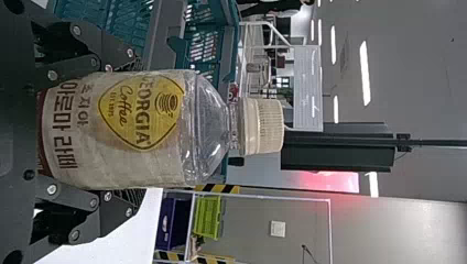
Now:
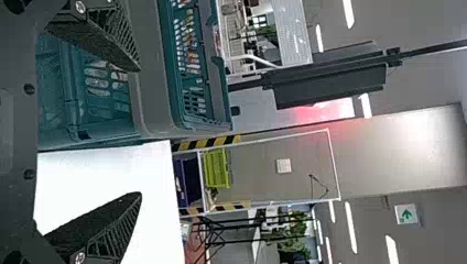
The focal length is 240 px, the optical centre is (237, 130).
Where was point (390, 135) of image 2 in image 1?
[394, 221]
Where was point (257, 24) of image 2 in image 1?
[279, 84]
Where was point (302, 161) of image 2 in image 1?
[297, 228]
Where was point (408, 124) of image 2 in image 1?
[414, 213]
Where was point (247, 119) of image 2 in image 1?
[249, 171]
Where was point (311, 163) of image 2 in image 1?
[306, 232]
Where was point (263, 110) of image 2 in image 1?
[267, 167]
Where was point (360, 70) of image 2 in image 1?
[369, 148]
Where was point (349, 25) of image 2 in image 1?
[365, 103]
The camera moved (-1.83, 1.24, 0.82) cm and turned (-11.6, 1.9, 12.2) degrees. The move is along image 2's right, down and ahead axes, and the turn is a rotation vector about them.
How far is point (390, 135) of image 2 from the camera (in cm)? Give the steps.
Same point in image 1: (394, 221)
Lens distortion: small
Without the rotation = (394, 221) rotated by (11.6, -1.9, -12.2) degrees = (387, 136)
Parallax in x = 387 - 390 = -3 px, too small to triangulate
Estimated depth ≈ 208.7 cm
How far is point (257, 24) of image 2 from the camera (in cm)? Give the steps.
Same point in image 1: (279, 84)
Lens distortion: small
Without the rotation = (279, 84) rotated by (11.6, -1.9, -12.2) degrees = (257, 24)
Parallax in x = 257 - 257 = 0 px, too small to triangulate
Estimated depth ≈ 924.1 cm
